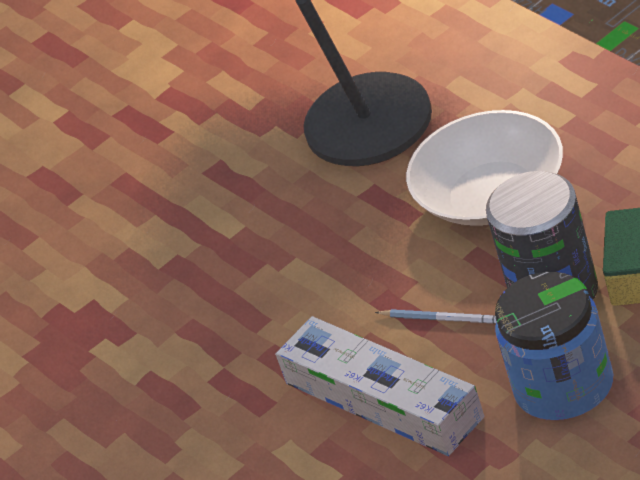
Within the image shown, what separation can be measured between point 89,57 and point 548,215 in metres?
0.650

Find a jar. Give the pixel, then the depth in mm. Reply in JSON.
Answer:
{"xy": [553, 346], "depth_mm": 2356}

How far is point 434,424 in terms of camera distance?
2.394 metres

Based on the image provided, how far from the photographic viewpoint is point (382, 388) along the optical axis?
243.5 cm

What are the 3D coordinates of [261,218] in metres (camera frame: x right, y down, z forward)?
(-0.052, -0.019, 2.680)

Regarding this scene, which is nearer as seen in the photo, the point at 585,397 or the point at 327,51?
the point at 585,397

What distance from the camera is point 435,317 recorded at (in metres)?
2.528

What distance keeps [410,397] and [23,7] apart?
0.771 metres

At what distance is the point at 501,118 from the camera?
2.650m

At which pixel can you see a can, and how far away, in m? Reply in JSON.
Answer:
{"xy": [540, 229], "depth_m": 2.422}

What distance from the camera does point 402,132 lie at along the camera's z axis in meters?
2.689

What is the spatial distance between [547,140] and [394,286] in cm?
18.9

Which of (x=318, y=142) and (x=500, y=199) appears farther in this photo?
(x=318, y=142)

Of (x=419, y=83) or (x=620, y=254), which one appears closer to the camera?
(x=620, y=254)

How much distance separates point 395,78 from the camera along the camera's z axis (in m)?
2.746

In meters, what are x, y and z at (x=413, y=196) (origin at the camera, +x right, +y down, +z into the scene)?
(0.080, -0.037, 2.597)

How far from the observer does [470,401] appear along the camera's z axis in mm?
2414

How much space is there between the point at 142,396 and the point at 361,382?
21.3cm

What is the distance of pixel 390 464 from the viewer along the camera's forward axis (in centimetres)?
242.5
